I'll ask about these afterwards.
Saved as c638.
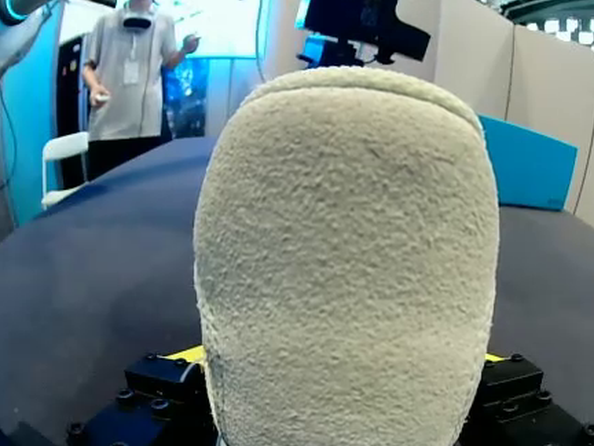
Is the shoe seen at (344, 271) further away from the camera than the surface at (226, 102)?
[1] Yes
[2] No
[2]
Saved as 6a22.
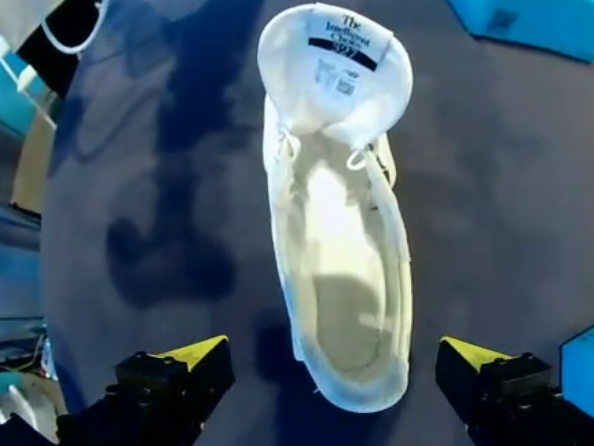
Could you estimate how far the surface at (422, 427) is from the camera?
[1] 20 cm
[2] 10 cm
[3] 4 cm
[1]
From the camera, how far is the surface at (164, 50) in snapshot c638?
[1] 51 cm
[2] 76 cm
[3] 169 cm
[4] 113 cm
[4]
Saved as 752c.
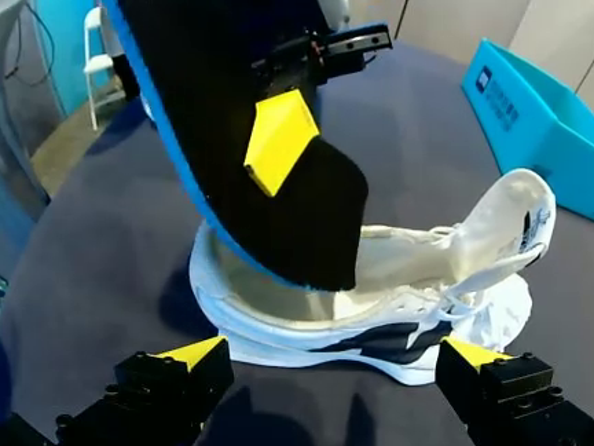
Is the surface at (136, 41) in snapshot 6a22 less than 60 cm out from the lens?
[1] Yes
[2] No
[1]
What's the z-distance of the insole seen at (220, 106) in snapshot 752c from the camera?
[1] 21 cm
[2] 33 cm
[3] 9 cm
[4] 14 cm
[3]
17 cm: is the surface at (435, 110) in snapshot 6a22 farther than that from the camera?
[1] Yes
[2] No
[1]
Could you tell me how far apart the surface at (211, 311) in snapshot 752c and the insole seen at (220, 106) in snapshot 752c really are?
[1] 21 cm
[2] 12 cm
[2]
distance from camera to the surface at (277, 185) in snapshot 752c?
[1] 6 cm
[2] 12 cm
[2]
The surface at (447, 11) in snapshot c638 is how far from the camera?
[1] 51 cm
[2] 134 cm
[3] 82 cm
[2]
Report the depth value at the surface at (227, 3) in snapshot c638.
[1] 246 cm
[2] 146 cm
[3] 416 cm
[2]
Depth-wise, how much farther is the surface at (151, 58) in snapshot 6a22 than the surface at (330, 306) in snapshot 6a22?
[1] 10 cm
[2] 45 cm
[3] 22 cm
[1]
